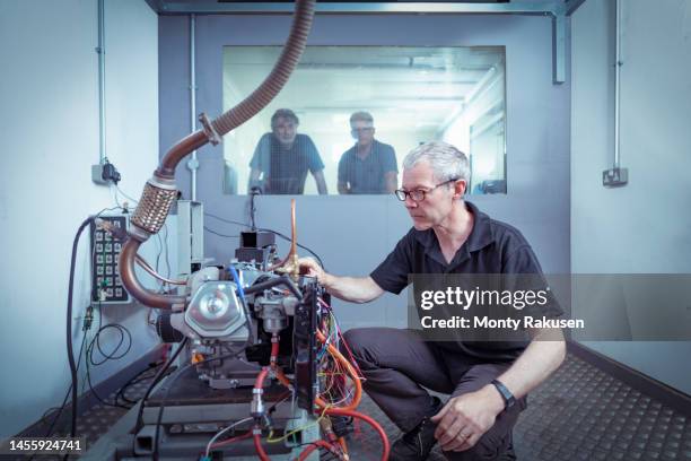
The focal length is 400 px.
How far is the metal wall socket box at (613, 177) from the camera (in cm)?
214.3
